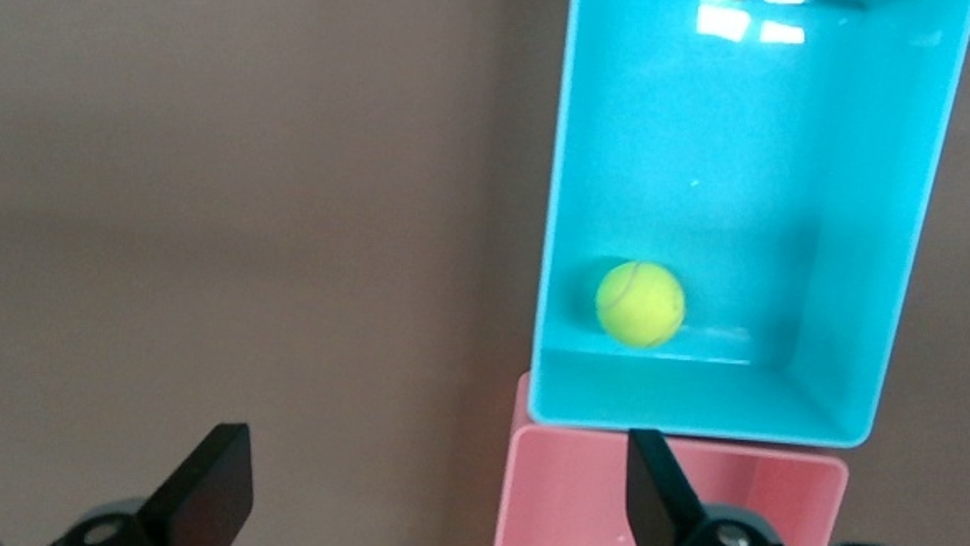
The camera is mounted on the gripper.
**Question:** What direction, left or right, puts the gripper in line with the ball at column 639, row 294? Reply in plain English.
**Answer:** Right, no doubt.

**Question:** How should I move, left or right, to get my gripper in line with the cyan-blue rectangular plastic bin at column 756, row 98? Reply in plain English.
**Answer:** right

**Question:** if the hand moves 200 mm straight ahead, does it still fall short of the ball at column 639, row 294
(yes/no)
**Answer:** Yes.

**Question:** find the forward offset of the cyan-blue rectangular plastic bin at column 756, row 98 from the fingertips along the gripper's axis
A rough figure will do. Reply in plain English.
**Answer:** 344 mm or so.

